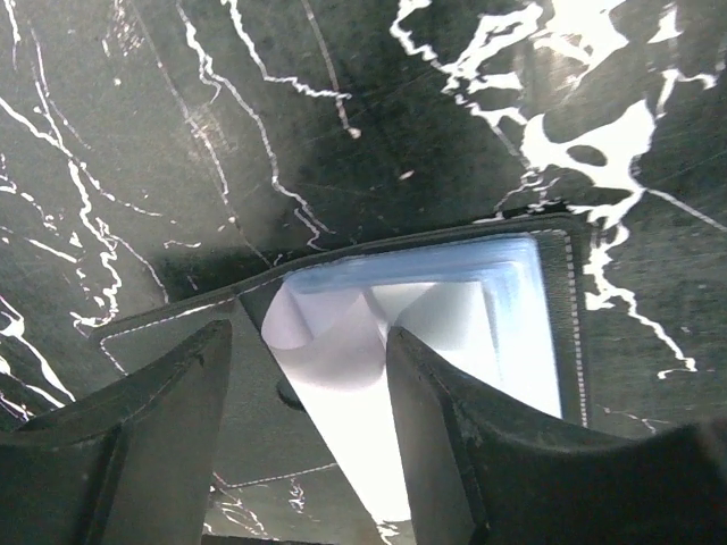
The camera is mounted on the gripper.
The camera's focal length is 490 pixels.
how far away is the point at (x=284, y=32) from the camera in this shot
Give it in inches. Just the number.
4.4
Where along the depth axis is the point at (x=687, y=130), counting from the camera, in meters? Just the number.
0.117
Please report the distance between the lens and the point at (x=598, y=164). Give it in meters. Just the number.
0.124
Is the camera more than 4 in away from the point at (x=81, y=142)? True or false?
true
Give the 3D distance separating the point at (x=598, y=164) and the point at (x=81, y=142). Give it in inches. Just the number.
5.5
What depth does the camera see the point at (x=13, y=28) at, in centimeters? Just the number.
11.6
